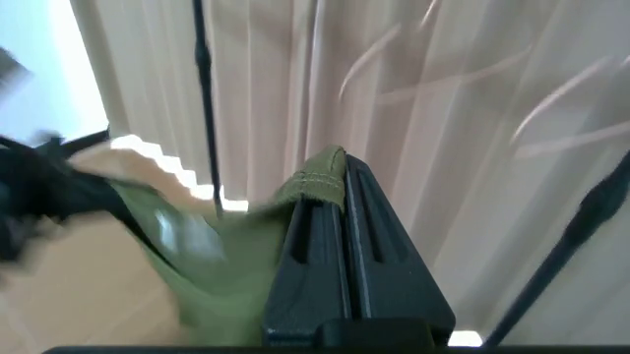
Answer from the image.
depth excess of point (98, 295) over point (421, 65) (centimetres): 30.7
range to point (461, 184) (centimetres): 81.3
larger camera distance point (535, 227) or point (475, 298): point (475, 298)
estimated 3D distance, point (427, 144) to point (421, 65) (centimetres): 19.6
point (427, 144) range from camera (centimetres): 79.8
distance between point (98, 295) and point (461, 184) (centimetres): 114.6
